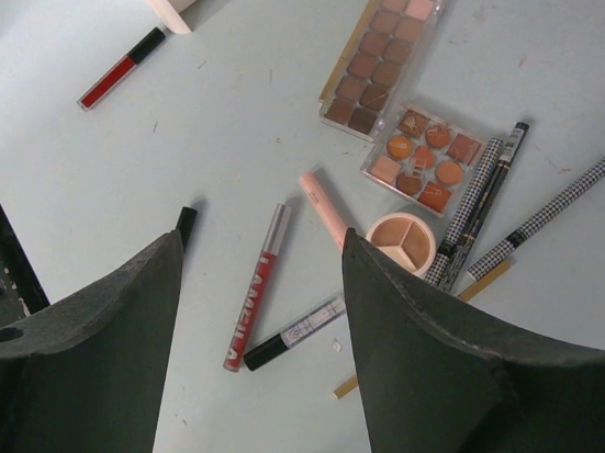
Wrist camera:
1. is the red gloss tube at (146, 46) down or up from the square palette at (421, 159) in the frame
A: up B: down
A: up
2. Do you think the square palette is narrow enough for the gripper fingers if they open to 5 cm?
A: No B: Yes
A: No
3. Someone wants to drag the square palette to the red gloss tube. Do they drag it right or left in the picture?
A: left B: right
A: left
